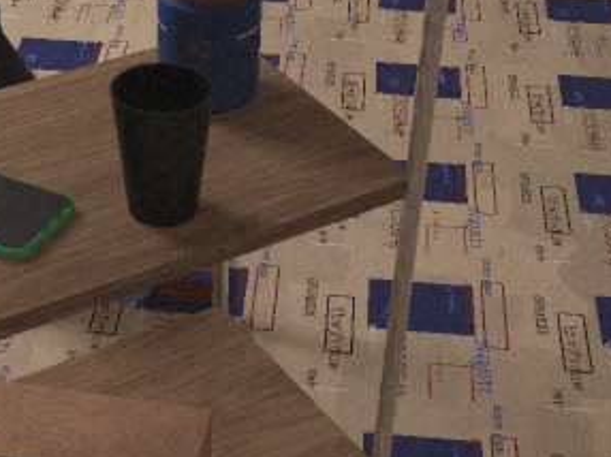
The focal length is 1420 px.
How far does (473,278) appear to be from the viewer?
1.514 metres

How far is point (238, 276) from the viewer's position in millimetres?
1494

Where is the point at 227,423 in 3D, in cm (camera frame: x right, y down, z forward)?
(-7.1, 17.8, 128.6)

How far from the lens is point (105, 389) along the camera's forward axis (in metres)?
1.314

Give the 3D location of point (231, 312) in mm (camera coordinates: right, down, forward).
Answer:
(-75, 86, 1444)

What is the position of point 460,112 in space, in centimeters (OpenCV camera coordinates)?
(19.3, -14.5, 179.5)

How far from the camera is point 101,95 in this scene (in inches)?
45.14

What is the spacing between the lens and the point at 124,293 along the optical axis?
37.84 inches

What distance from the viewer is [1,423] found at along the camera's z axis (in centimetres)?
117.1

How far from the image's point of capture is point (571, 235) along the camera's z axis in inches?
62.51

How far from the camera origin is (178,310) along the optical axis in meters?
1.442

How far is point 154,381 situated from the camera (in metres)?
1.328
